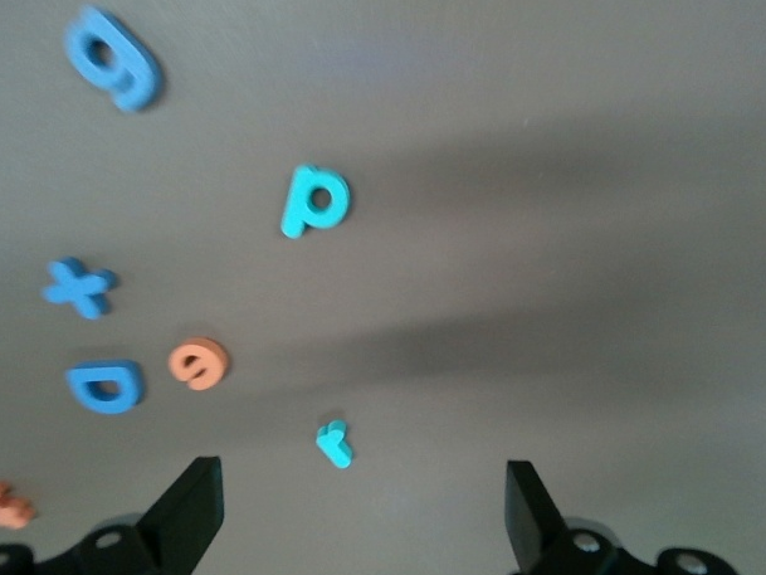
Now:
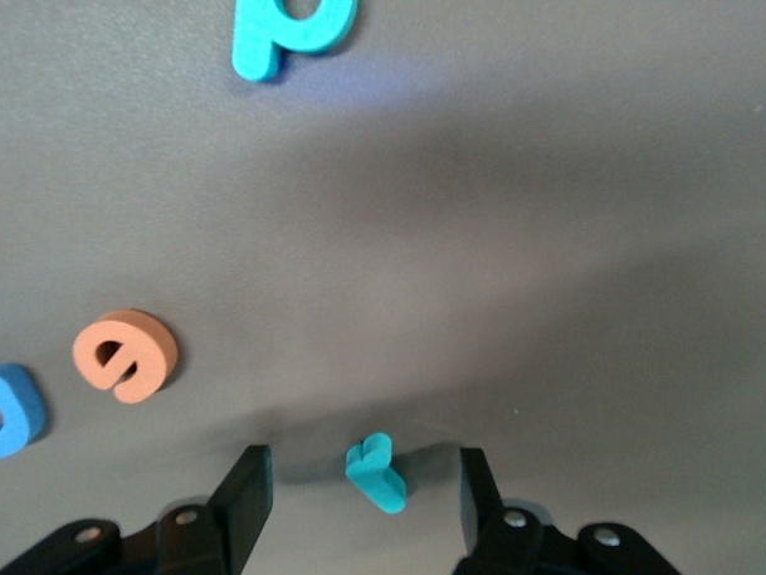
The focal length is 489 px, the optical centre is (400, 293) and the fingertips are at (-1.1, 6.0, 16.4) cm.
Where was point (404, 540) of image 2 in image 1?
[348, 485]
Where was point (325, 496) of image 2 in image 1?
[302, 454]
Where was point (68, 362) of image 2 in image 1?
[163, 364]
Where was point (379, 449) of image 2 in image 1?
[337, 430]
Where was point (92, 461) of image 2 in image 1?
[167, 420]
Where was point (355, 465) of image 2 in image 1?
[321, 438]
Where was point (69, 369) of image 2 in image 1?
[163, 367]
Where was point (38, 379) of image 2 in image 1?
[143, 371]
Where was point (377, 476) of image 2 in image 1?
[334, 445]
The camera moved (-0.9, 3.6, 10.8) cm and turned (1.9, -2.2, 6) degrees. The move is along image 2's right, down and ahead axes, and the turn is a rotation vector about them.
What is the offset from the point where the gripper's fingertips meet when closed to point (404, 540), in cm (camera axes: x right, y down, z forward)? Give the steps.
Same point in image 1: (348, 485)
Lens distortion: small
Without the rotation = (348, 485) rotated by (-1.9, 2.2, -6) degrees = (388, 507)
Disparity in y = 507 - 540 = -33 px
Pixels from centre = 507 - 293 = 214 px
Depth = (focal length * move down - pixels from centre * move ahead) / disparity = (489 * 3.6 - 214 * 10.8) / (-33) = (1760.4 - 2311.2) / (-33) = -550.8 / (-33) = 16.7 cm
Right of the camera = (x - centre x) * depth / focal length = (404 - 400) * 16.7 / 489 = 0.1 cm
Down from the camera = (y - centre y) * depth / focal length = (540 - 293) * 16.7 / 489 = 8.4 cm
Offset = (right, down, depth) - fingertips = (0.1, 8.4, 16.7) - (-1.1, 6.0, 16.4) = (1.2, 2.4, 0.3) cm
Would closing now pinch that exact spot? no
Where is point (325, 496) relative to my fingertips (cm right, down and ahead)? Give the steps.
Same point in image 1: (302, 454)
Lens distortion: small
Without the rotation = (302, 454) rotated by (-1.9, 2.2, -6) degrees = (339, 480)
Disparity in y = 480 - 496 = -16 px
Pixels from centre = 480 - 293 = 187 px
Depth = (focal length * move down - pixels from centre * move ahead) / disparity = (489 * 3.6 - 187 * 10.8) / (-16) = (1760.4 - 2019.6) / (-16) = -259.2 / (-16) = 16.2 cm
Right of the camera = (x - centre x) * depth / focal length = (325 - 400) * 16.2 / 489 = -2.5 cm
Down from the camera = (y - centre y) * depth / focal length = (496 - 293) * 16.2 / 489 = 6.7 cm
Offset = (right, down, depth) - fingertips = (-2.5, 6.7, 16.2) - (-1.1, 6.0, 16.4) = (-1.4, 0.7, -0.2) cm
Would closing now pinch that exact spot? yes
